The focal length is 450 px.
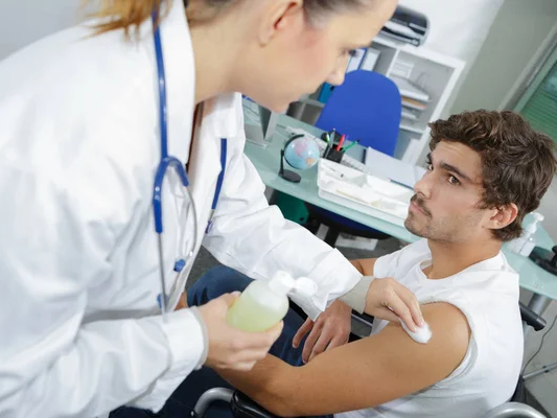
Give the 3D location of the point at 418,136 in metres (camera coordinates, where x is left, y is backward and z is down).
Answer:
(-1.07, -3.48, -0.56)

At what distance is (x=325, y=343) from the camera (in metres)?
1.21

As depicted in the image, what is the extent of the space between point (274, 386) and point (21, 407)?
0.56m

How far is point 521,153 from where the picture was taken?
1256mm

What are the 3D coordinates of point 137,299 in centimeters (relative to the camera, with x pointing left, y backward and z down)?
(23, -75, 15)

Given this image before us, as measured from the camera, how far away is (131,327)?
2.01 feet

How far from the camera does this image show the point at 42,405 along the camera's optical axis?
1.88 ft

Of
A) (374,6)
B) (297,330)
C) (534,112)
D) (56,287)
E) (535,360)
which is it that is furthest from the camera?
(534,112)

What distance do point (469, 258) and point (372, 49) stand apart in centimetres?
227

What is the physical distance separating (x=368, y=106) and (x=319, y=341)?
1.83 meters

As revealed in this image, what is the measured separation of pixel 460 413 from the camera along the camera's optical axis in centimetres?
106

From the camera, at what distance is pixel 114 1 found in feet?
2.08

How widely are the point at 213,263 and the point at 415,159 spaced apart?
1.82 m

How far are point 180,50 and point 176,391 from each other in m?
0.85

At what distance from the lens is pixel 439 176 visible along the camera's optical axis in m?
1.37

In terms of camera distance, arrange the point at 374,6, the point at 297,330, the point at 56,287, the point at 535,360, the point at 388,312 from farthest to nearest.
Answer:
the point at 535,360, the point at 297,330, the point at 388,312, the point at 374,6, the point at 56,287

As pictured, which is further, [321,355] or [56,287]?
[321,355]

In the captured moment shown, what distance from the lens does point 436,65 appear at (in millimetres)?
3304

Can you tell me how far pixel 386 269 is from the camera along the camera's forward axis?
1532 mm

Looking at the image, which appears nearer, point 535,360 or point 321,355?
point 321,355

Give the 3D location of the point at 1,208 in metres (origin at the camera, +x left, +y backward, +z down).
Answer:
(0.30, -0.49, 0.00)

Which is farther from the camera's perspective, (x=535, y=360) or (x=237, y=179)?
(x=535, y=360)

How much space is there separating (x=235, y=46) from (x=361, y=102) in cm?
218
